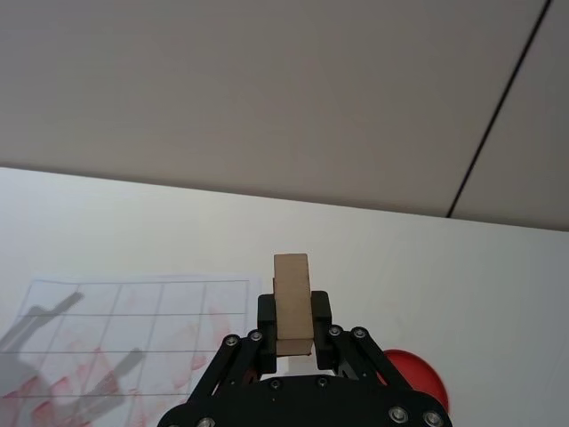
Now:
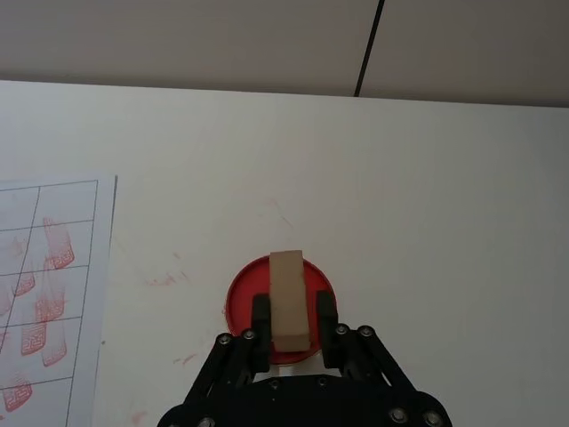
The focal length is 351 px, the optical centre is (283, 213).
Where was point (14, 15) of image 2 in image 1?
[198, 154]
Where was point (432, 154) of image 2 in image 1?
[527, 276]
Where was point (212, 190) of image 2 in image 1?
[337, 295]
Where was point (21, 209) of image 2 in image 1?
[193, 299]
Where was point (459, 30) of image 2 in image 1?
[546, 174]
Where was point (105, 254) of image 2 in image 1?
hidden
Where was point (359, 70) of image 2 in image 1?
[455, 198]
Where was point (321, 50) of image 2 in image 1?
[424, 183]
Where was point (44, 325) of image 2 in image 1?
hidden
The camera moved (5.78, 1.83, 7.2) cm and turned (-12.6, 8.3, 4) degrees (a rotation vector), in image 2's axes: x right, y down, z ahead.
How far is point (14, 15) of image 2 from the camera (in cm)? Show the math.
Match in image 1: (198, 154)
Lens distortion: small
Corrected for the turn = (198, 154) rotated by (12.6, -8.3, -4) degrees = (127, 74)
Parallax in x = 127 - 14 = 113 px
Pixels from centre = 127 - 283 = -156 px
Depth = (focal length * move right - pixels from centre * move ahead) / parallax = (351 * 5.78 - (-156) * 7.2) / 113 = (2028.78 - (-1123.2)) / 113 = 3151.98 / 113 = 27.9 cm
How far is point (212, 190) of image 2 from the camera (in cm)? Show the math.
Match in image 1: (337, 295)
Lens distortion: small
Corrected for the turn = (337, 295) rotated by (12.6, -8.3, -4) degrees = (288, 214)
Parallax in x = 288 - 212 = 76 px
Pixels from centre = 288 - 283 = 5 px
Depth = (focal length * move right - pixels from centre * move ahead) / parallax = (351 * 5.78 - 5 * 7.2) / 76 = (2028.78 - 36) / 76 = 1992.78 / 76 = 26.2 cm
